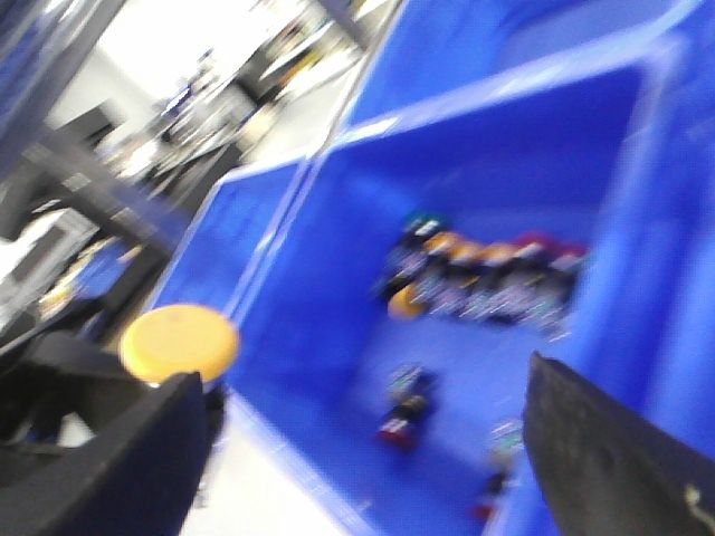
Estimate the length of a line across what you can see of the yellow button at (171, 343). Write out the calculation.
Actual span ≈ 4.2 cm
Edge pixels: (120, 343), (239, 343)
Apparent span = 239 - 120 = 119 px
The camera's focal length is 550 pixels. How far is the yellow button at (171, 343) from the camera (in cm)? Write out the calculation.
Depth = focal length * actual span / apparent span = 550 * 4.2 / 119 = 19.4 cm
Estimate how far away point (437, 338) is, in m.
0.559
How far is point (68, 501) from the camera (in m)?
0.070
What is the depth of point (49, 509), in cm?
6.8
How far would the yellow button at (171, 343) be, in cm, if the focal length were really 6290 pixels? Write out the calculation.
Depth = focal length * actual span / apparent span = 6290 * 4.2 / 119 = 222.0 cm
